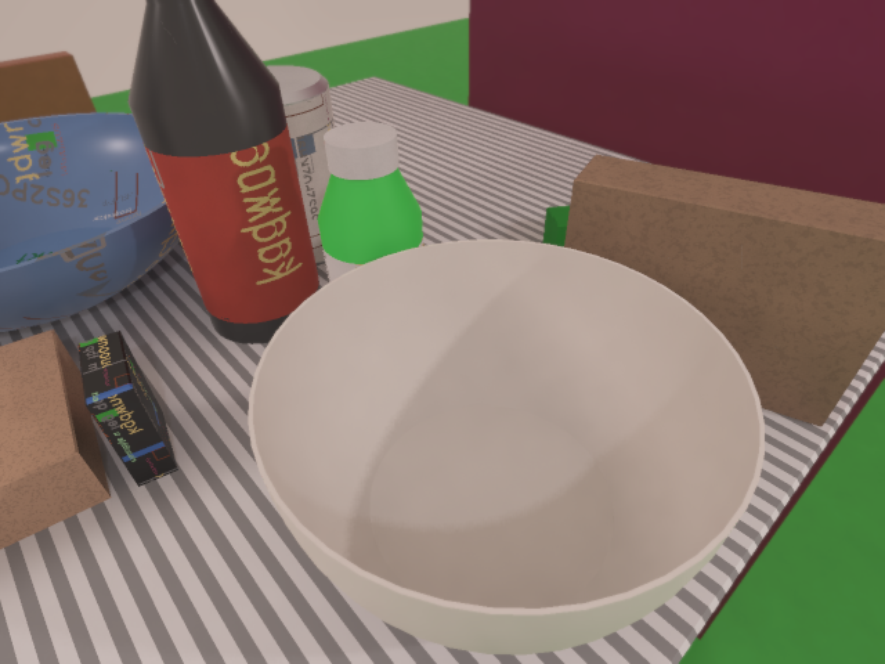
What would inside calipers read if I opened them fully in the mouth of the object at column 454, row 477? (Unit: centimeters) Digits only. 15.1
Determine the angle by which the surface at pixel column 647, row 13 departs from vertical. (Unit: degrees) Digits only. 0
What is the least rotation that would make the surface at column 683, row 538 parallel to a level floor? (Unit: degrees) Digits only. 68
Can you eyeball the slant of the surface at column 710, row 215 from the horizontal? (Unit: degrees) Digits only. 89
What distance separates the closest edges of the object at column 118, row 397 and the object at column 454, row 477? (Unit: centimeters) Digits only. 6.2
